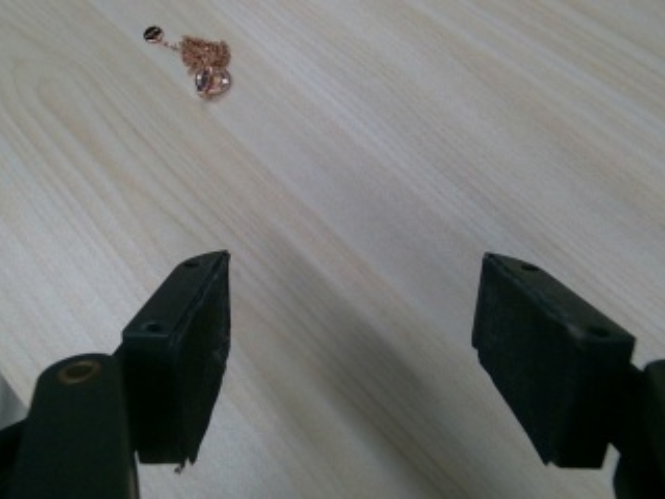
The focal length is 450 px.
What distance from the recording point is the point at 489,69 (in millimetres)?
157

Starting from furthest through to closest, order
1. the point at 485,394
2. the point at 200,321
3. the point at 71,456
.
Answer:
the point at 485,394 → the point at 200,321 → the point at 71,456

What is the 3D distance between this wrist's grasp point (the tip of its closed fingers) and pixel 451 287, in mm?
43

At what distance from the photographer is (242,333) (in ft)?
0.452

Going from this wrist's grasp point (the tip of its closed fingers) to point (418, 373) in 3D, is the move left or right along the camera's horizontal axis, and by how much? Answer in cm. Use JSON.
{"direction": "right", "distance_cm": 2.2}

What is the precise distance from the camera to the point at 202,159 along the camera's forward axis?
0.498 feet

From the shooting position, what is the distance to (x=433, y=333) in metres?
0.137

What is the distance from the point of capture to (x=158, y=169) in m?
0.151

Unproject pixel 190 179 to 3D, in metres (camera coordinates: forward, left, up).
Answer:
(0.150, 0.048, 0.023)

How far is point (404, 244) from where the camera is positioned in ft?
0.470

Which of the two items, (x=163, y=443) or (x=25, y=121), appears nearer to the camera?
(x=163, y=443)

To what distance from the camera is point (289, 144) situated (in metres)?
0.152

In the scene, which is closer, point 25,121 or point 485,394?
point 485,394

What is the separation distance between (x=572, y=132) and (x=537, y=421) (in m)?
0.109

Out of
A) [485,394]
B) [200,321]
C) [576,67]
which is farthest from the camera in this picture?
[576,67]

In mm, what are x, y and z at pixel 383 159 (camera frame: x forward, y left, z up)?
(150, -17, 30)

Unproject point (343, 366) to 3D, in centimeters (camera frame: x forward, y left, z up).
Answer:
(13.5, -0.3, -3.5)

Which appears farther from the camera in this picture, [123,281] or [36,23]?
[36,23]

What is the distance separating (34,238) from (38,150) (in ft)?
0.106

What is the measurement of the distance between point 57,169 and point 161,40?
0.060 metres

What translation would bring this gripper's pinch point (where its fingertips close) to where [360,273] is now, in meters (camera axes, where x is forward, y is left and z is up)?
(0.029, -0.006, -0.001)

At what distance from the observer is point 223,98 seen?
15.7cm

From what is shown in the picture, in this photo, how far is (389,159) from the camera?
15.0 cm

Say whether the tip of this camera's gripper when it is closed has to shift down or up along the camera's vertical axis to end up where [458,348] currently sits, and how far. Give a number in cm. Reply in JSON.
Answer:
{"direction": "down", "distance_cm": 2.3}

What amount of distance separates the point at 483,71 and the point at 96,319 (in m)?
0.152

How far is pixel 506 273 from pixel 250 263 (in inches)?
3.18

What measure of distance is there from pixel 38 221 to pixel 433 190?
133 millimetres
